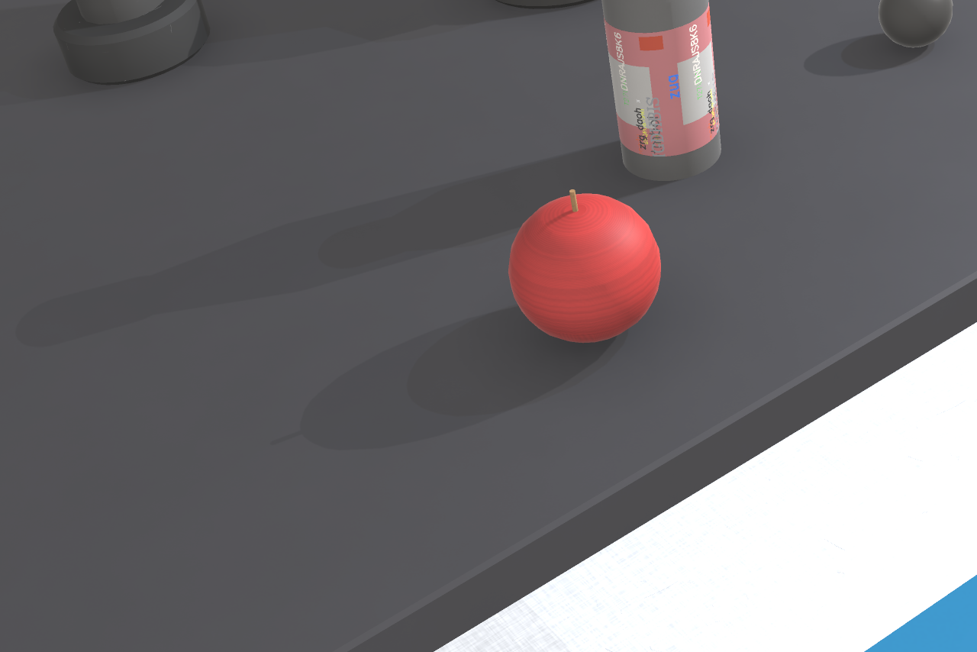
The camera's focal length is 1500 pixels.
[INFO] the surface at (578, 298) camera distance: 644 millimeters
[INFO] the surface at (914, 46) z distance from camera: 829 millimeters
[INFO] larger camera distance the surface at (324, 54) or the surface at (720, 433): The surface at (324, 54)
[INFO] the surface at (324, 54) distance from the surface at (914, 46): 363 millimeters
[INFO] shallower of the surface at (677, 89) and the surface at (417, 101): The surface at (677, 89)
[INFO] dist the surface at (909, 47) to the surface at (677, 89): 177 millimeters
